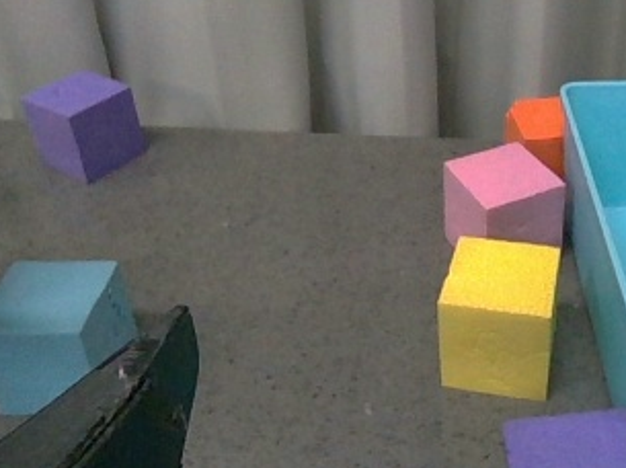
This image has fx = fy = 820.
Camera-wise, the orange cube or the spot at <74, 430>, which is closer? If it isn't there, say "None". the spot at <74, 430>
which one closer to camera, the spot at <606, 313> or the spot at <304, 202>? the spot at <606, 313>
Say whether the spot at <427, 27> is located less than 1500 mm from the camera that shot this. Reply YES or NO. YES
